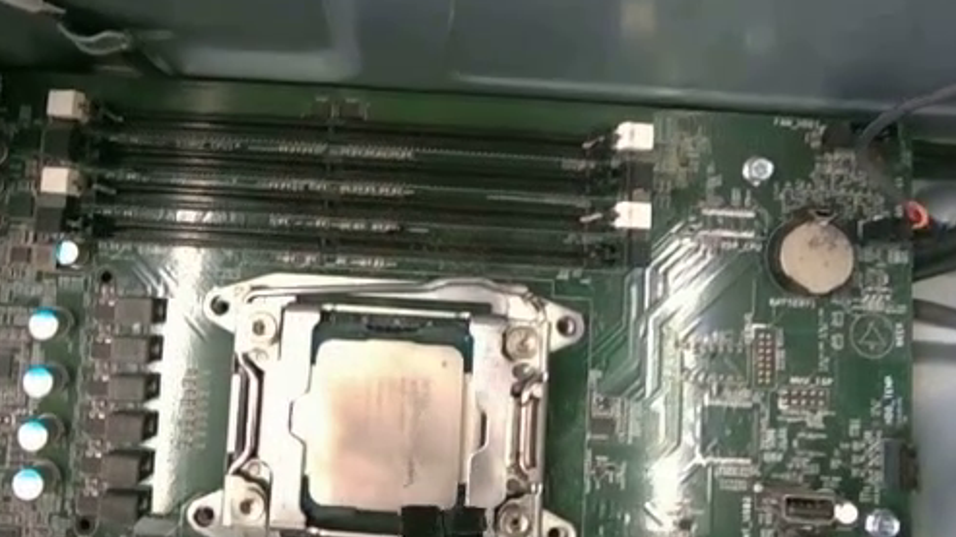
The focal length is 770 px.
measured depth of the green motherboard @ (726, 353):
20.9 centimeters.
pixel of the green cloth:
Not in view.
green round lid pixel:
Green round lid not visible.
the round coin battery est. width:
2.3 centimeters.
